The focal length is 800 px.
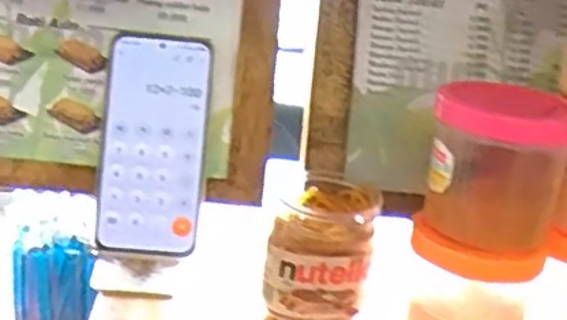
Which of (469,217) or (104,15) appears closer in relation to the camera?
(469,217)

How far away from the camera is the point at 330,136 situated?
621 mm

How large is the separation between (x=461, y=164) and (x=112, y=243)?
0.836 feet

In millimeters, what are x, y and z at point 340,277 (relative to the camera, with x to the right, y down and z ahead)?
(39, 82, 568)

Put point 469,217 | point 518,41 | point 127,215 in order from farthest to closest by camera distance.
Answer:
1. point 518,41
2. point 127,215
3. point 469,217

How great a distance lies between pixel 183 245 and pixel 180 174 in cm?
5.3

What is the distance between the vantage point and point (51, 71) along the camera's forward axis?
610 millimetres

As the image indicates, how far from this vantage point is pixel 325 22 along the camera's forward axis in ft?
2.066

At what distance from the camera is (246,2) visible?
2.055 ft

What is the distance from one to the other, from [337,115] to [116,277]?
8.31 inches

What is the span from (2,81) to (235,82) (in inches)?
7.11

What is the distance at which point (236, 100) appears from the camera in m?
0.627

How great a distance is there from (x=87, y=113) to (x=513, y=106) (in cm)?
31.4

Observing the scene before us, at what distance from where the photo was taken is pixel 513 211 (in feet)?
1.744

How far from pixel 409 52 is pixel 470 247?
0.174 metres

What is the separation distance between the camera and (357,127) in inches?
24.43

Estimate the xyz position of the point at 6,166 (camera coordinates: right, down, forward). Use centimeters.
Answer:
(-21.2, 0.5, 59.9)

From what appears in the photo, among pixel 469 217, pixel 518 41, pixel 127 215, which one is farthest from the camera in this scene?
pixel 518 41

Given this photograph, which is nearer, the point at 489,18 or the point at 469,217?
the point at 469,217

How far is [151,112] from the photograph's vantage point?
0.596 meters

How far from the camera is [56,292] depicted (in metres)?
0.799

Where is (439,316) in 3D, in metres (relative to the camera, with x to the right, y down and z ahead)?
(0.103, 0.104, 0.543)

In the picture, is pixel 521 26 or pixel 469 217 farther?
pixel 521 26
